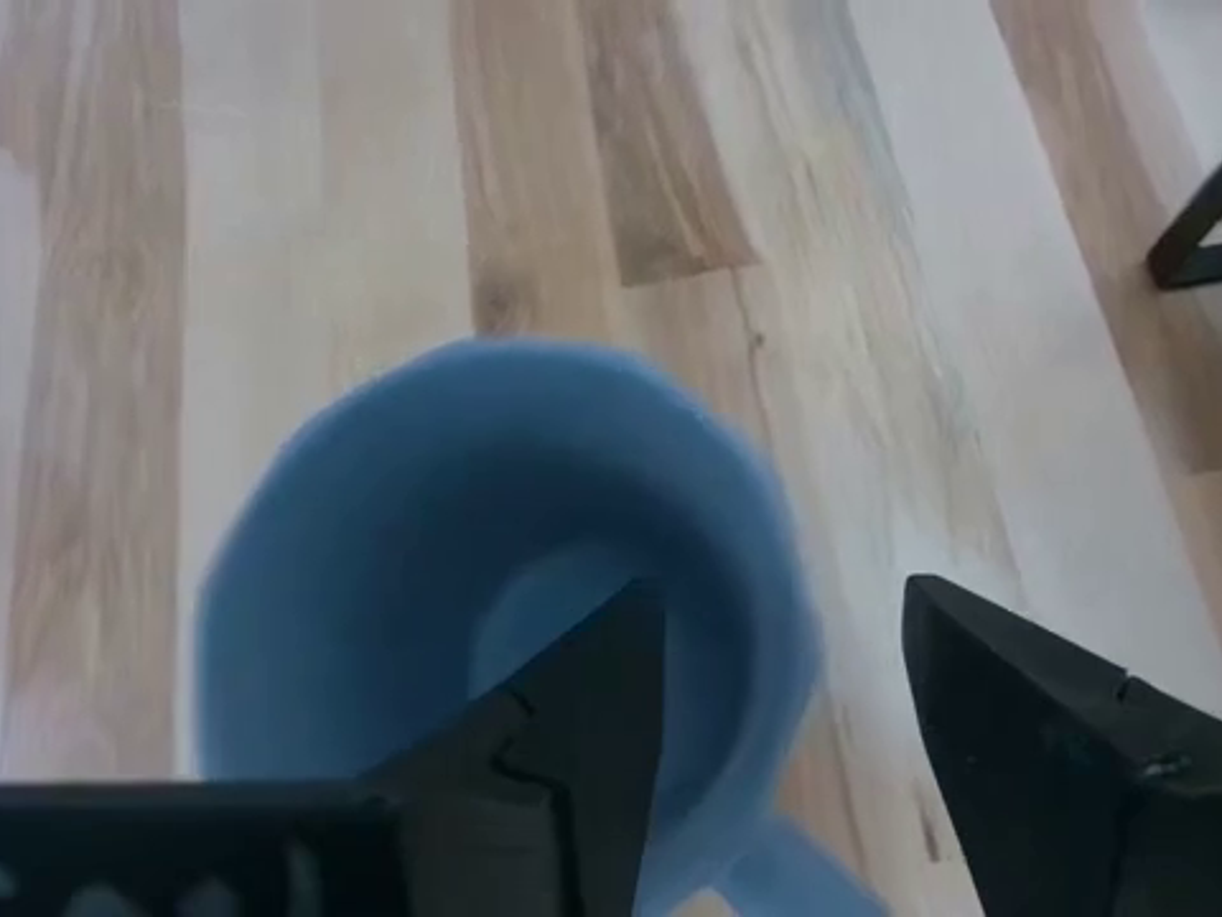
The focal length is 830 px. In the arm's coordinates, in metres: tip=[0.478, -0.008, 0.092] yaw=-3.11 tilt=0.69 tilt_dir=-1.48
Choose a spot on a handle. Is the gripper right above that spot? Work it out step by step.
Handle: at (785, 880)
Where the gripper would land: (770, 670)
Gap right in the image ~ 0.003 m
Gap up in the image ~ -0.047 m
Image right, in the arm's axes = (cos(yaw), sin(yaw)) = (cos(-3.11), sin(-3.11)) = (-1.000, -0.032)
Image up, in the arm's axes = (-sin(yaw), cos(yaw)) = (0.032, -1.000)
Move = gap right * image right + gap up * image up = 0.003 * (-1.000, -0.032) + (-0.047) * (0.032, -1.000) = (-0.005, 0.047) m
Target = tip + move = (0.478, -0.008) + (-0.005, 0.047) = (0.473, 0.039) m
Distance to move = sqrt((-0.005)**2 + 0.047**2) = 0.047 m
Lined up (within 0.02 m)? 0.047 >= 0.02, so no
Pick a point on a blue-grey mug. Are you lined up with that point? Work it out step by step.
Blue-grey mug: at (518, 475)
Where the gripper would land: (770, 670)
Gap right in the image ~ -0.049 m
Gap up in the image ~ 0.032 m
Image right, in the arm's axes = (cos(yaw), sin(yaw)) = (cos(-3.11), sin(-3.11)) = (-1.000, -0.032)
Image up, in the arm's axes = (-sin(yaw), cos(yaw)) = (0.032, -1.000)
Move = gap right * image right + gap up * image up = -0.049 * (-1.000, -0.032) + 0.032 * (0.032, -1.000) = (0.050, -0.030) m
Target = tip + move = (0.478, -0.008) + (0.050, -0.030) = (0.528, -0.038) m
Distance to move = sqrt(0.050**2 + (-0.030)**2) = 0.058 m
Lined up (within 0.02 m)? 0.058 >= 0.02, so no
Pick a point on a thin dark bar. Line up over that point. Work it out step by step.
Thin dark bar: at (1197, 220)
Where the gripper would land: (770, 670)
Gap right in the image ~ 0.108 m
Gap up in the image ~ 0.107 m
Image right, in the arm's axes = (cos(yaw), sin(yaw)) = (cos(-3.11), sin(-3.11)) = (-1.000, -0.032)
Image up, in the arm's axes = (-sin(yaw), cos(yaw)) = (0.032, -1.000)
Move = gap right * image right + gap up * image up = 0.108 * (-1.000, -0.032) + 0.107 * (0.032, -1.000) = (-0.105, -0.110) m
Target = tip + move = (0.478, -0.008) + (-0.105, -0.110) = (0.373, -0.118) m
Distance to move = sqrt((-0.105)**2 + (-0.110)**2) = 0.152 m
Lined up before the move (within 0.02 m)? 0.152 >= 0.02, so no
